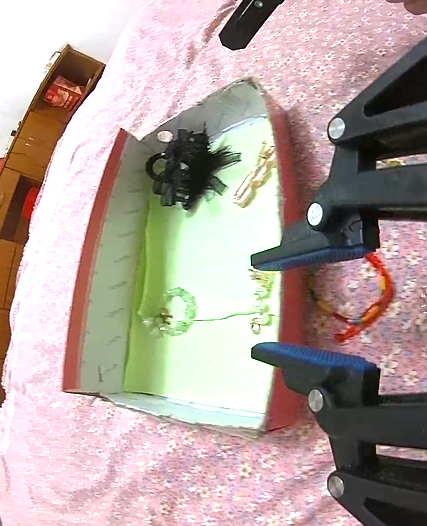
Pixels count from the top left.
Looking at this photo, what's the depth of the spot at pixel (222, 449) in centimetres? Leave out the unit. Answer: 17.6
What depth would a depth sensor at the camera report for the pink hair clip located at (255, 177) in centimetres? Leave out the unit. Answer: 23.6
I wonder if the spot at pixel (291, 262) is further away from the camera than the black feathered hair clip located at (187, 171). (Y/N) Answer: N
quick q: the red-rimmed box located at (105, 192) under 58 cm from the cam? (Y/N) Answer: Y
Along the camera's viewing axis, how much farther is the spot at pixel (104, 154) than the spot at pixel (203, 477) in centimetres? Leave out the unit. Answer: 31.1
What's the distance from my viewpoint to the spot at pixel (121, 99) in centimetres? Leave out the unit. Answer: 52.2
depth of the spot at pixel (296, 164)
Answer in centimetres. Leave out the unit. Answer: 21.7
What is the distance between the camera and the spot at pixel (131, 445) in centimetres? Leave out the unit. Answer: 24.0
